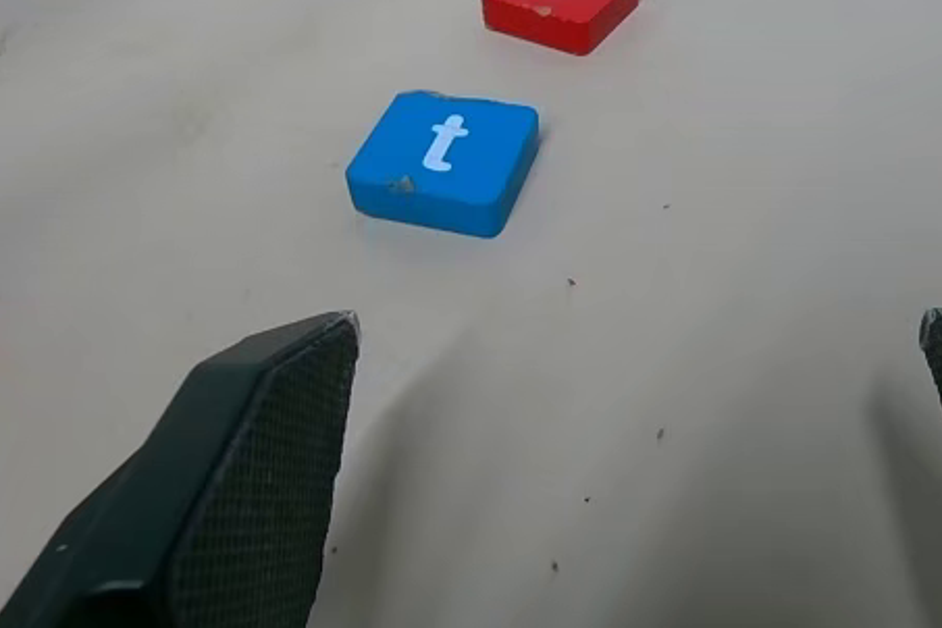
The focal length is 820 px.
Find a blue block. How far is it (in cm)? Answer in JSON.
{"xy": [443, 161], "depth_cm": 15.1}
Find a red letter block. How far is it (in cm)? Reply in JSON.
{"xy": [560, 1], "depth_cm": 19.2}
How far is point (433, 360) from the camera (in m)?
0.131
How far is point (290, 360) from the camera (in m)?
0.079
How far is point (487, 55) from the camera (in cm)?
19.2
